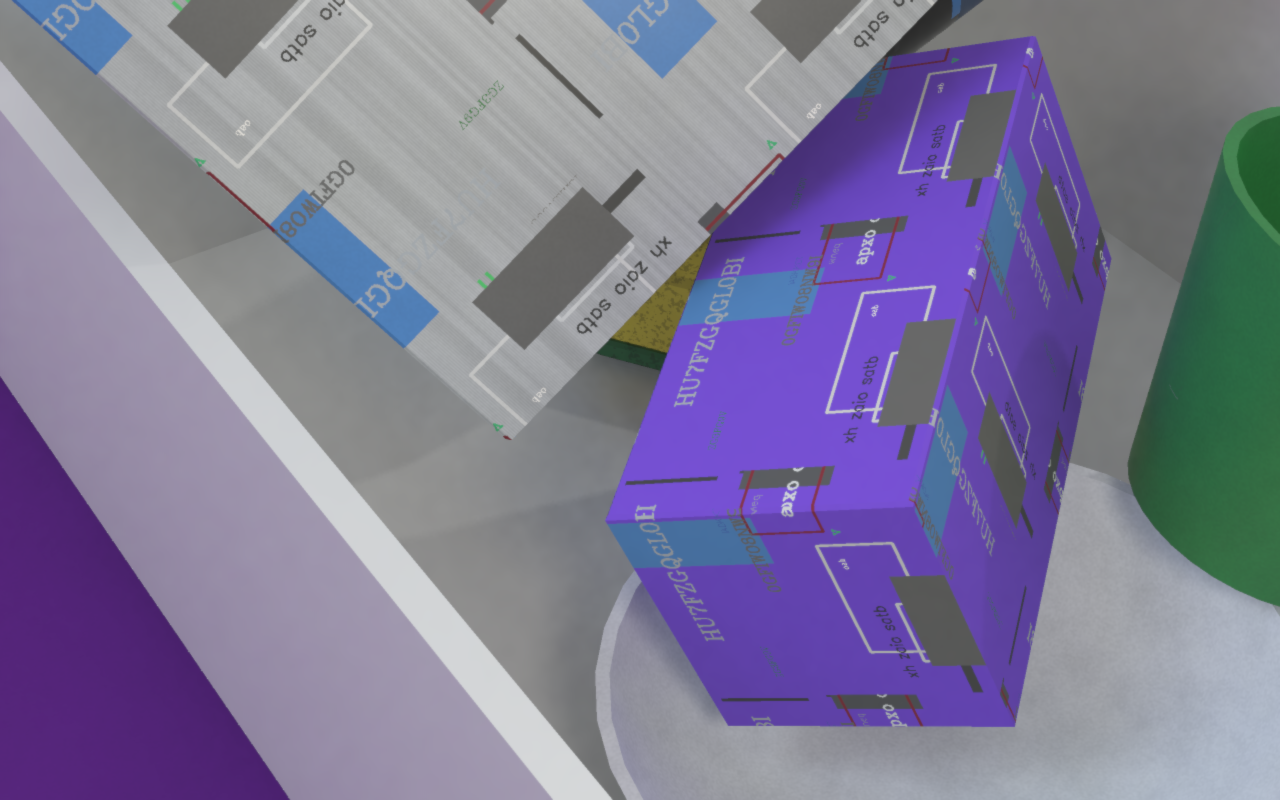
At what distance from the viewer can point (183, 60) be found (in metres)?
0.437

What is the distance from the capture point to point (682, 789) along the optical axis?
18.55 inches

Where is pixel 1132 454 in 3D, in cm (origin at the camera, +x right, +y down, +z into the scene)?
(10.9, 1.2, 49.3)

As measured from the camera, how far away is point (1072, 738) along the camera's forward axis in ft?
1.632

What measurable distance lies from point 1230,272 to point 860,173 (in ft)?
0.265

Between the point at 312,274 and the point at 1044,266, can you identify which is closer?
the point at 1044,266

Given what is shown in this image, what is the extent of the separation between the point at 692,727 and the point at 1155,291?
0.220 meters

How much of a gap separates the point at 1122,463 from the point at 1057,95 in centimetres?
12.8

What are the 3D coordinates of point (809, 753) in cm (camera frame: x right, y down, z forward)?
(3.8, 7.8, 49.5)

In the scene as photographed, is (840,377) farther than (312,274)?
No

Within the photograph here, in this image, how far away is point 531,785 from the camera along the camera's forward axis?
1.139 ft

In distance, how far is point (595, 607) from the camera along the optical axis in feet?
1.759

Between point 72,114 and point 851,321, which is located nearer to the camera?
point 851,321

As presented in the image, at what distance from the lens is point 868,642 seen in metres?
0.437

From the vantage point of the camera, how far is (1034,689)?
509mm

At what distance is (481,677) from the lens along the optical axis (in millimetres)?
360

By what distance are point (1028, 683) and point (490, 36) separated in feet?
0.632
